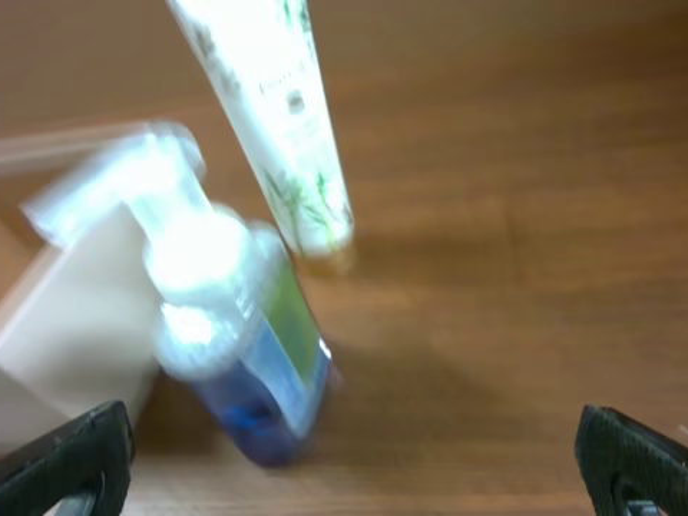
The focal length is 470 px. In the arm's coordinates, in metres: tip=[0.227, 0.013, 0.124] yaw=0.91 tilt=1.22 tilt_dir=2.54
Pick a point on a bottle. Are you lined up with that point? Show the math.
Bottle: at (250, 344)
Where the gripper would land, going straight down: below the image
Offset right in the image ≈ -0.057 m
Offset up in the image ≈ 0.065 m
Image right, in the arm's axes = (cos(yaw), sin(yaw)) = (cos(0.91), sin(0.91)) = (0.614, 0.790)
Image up, in the arm's axes = (-sin(yaw), cos(yaw)) = (-0.790, 0.614)
Move = offset right × image right + offset up × image up = -0.057 × (0.614, 0.790) + 0.065 × (-0.790, 0.614) = (-0.086, -0.005) m
Goal = tip + move = (0.227, 0.013) + (-0.086, -0.005) = (0.141, 0.008) m
Length of the move = √((-0.086)² + (-0.005)²) = 0.086 m
Lined up (within 0.02 m)? 0.086 ≥ 0.02, so no
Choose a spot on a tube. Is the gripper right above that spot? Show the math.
Tube: at (271, 122)
Where the gripper would land, going straight down: below the image
Offset right in the image ≈ -0.057 m
Offset up in the image ≈ 0.184 m
Image right, in the arm's axes = (cos(yaw), sin(yaw)) = (cos(0.91), sin(0.91)) = (0.614, 0.790)
Image up, in the arm's axes = (-sin(yaw), cos(yaw)) = (-0.790, 0.614)
Move = offset right × image right + offset up × image up = -0.057 × (0.614, 0.790) + 0.184 × (-0.790, 0.614) = (-0.180, 0.068) m
Goal = tip + move = (0.227, 0.013) + (-0.180, 0.068) = (0.047, 0.081) m
Length of the move = √((-0.180)² + 0.068²) = 0.192 m
Lined up (within 0.02 m)? 0.192 ≥ 0.02, so no
